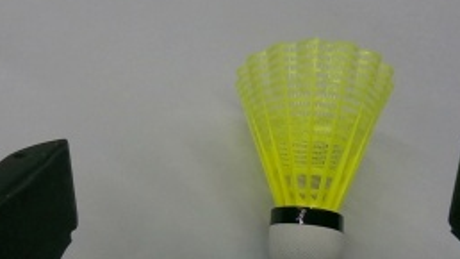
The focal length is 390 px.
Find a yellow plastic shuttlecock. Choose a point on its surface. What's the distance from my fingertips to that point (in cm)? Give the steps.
Where the fingertips would meet: at (260, 152), depth ≈ 11.2 cm
Yellow plastic shuttlecock: at (314, 83), depth ≈ 13.8 cm
Forward = object depth − fingertip depth = 13.8 − 11.2 = 2.6 cm
Right of the fingertips ≈ 2.2 cm
Down from the fingertips ≈ -2.3 cm
Straight-line distance = √(forward² + right² + down²) = √(2.6² + 2.2² + (-2.3)²) = 4.1 cm
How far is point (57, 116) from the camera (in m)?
0.180
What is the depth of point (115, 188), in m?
0.161
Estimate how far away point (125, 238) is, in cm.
14.8
